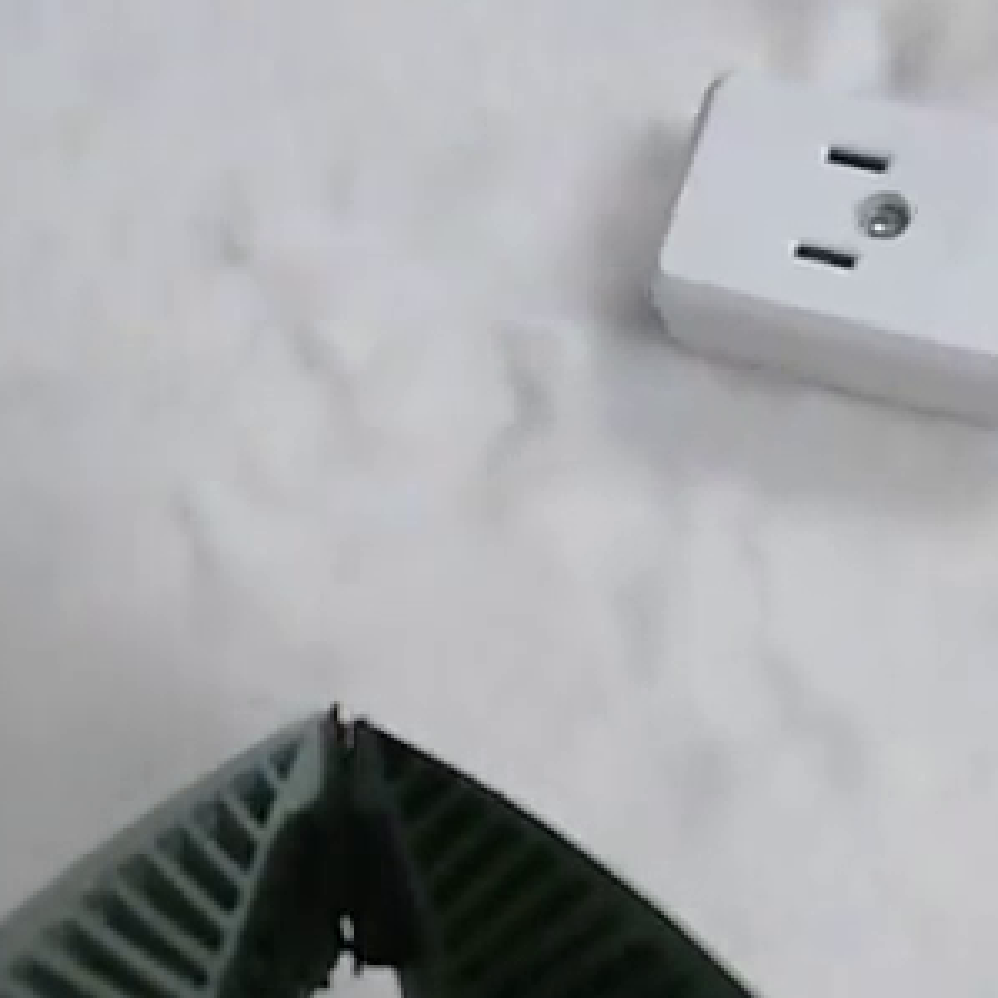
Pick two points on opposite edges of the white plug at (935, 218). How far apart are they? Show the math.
Actual size ≈ 3.3 cm
Edge pixels: (896, 399), (959, 115)
Apparent size = √((959 − 896)² + (399 − 115)²) = 291 px
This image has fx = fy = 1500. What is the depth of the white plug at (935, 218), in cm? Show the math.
Depth = focal length × actual size / apparent size = 1500 × 3.3 / 291 = 17.0 cm
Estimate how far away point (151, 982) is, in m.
0.10
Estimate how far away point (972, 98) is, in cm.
19.0
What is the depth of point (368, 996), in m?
0.18
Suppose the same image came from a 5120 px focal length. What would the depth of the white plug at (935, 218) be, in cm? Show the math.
Depth = focal length × actual size / apparent size = 5120 × 3.3 / 291 = 58.1 cm
